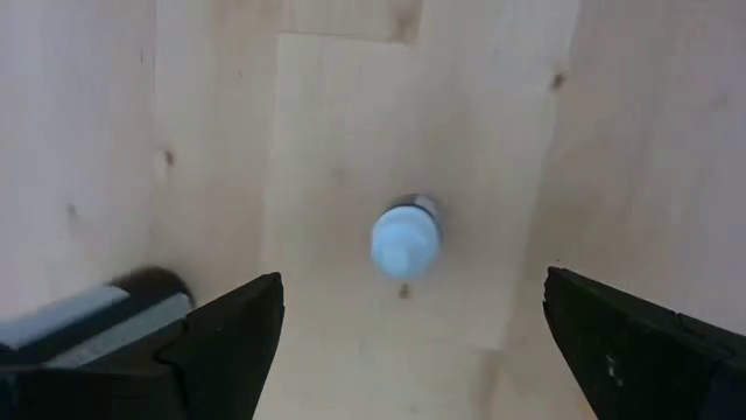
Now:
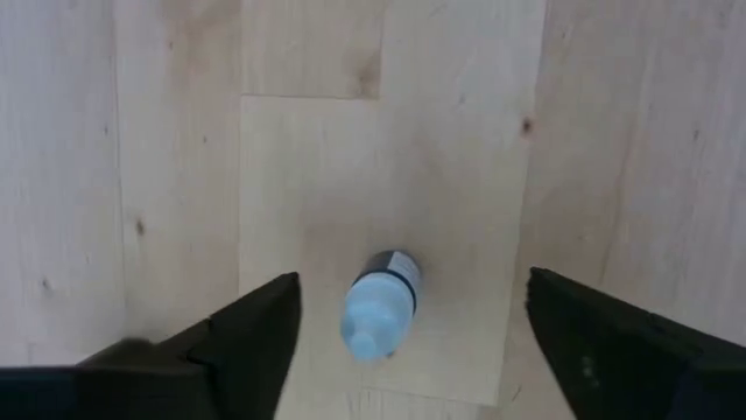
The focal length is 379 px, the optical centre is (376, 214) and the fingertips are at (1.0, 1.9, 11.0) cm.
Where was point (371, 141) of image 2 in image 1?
[404, 86]
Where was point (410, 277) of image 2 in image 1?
[433, 217]
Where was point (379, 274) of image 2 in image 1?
[407, 208]
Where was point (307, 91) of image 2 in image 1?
[345, 31]
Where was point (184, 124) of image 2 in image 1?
[221, 58]
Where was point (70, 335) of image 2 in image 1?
[92, 258]
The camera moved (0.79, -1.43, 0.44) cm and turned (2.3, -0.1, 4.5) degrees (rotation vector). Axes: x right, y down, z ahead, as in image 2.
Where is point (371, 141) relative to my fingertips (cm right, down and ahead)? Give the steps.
In image 1: (404, 86)
Lens distortion: small
With the camera's turn undone = (404, 86) rotated by (-2.3, 0.1, -4.5) degrees = (395, 101)
Shift in y = 101 − 141 = -40 px
Pixels from centre = 101 − 214 = -113 px
Depth = (focal length × move down − pixels from centre × move ahead) ÷ shift = (379 × (-1.43) − (-113) × 0.44) ÷ (-40) = (-541.97 − (-49.72)) ÷ (-40) = -492.25 ÷ (-40) = 12.3 cm
Right of the camera = (x − centre x) × depth ÷ focal length = (371 − 376) × 12.3 ÷ 379 = -0.2 cm
Down from the camera = (y − centre y) × depth ÷ focal length = (141 − 214) × 12.3 ÷ 379 = -2.4 cm
From the fingertips = (right, down, depth) − fingertips = (-0.2, -2.4, 12.3) − (1.0, 1.9, 11.0) = (-1.2, -4.3, 1.3) cm
Between the fingers? no
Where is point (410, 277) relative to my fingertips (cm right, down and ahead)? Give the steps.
In image 1: (433, 217)
Lens distortion: small
With the camera's turn undone = (433, 217) rotated by (-2.3, 0.1, -4.5) degrees = (434, 228)
Shift in y = 228 − 277 = -49 px
Pixels from centre = 228 − 214 = 14 px
Depth = (focal length × move down − pixels from centre × move ahead) ÷ shift = (379 × (-1.43) − 14 × 0.44) ÷ (-49) = (-541.97 − 6.16) ÷ (-49) = -548.13 ÷ (-49) = 11.2 cm
Right of the camera = (x − centre x) × depth ÷ focal length = (410 − 376) × 11.2 ÷ 379 = 1.0 cm
Down from the camera = (y − centre y) × depth ÷ focal length = (277 − 214) × 11.2 ÷ 379 = 1.9 cm
From the fingertips = (right, down, depth) − fingertips = (1.0, 1.9, 11.2) − (1.0, 1.9, 11.0) = (0.0, 0.0, 0.2) cm
Between the fingers? yes
